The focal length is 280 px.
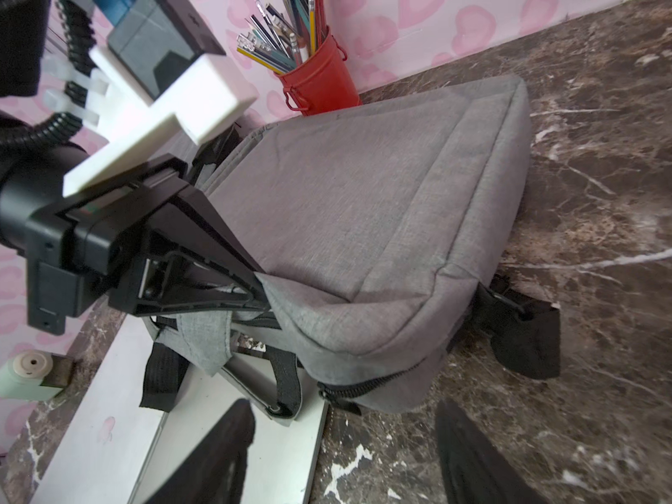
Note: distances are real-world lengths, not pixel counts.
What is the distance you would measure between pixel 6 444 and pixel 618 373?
3.158ft

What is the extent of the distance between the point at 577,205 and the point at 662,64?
0.161 metres

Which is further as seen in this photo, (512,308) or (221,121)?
(512,308)

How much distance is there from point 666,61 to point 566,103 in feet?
0.259

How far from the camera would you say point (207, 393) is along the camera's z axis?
1.107 ft

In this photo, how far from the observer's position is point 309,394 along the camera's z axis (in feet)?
0.877

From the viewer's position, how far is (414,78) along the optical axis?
436 millimetres

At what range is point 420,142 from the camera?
0.242 m

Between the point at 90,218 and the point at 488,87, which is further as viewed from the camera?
the point at 488,87

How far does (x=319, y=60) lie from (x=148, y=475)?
0.513 metres

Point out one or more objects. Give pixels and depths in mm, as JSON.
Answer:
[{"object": "black strap buckle", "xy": [521, 331], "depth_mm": 150}]

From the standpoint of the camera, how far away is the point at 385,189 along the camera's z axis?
219 millimetres

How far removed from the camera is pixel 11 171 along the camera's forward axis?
0.443 ft

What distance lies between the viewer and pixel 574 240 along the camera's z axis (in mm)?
229

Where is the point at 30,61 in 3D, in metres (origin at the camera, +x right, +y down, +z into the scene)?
(-0.146, -0.085, 0.137)

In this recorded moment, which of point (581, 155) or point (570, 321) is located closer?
point (570, 321)

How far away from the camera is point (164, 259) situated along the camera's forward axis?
0.491 ft

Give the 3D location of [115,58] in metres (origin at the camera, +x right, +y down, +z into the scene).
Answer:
(-0.087, -0.071, 0.113)
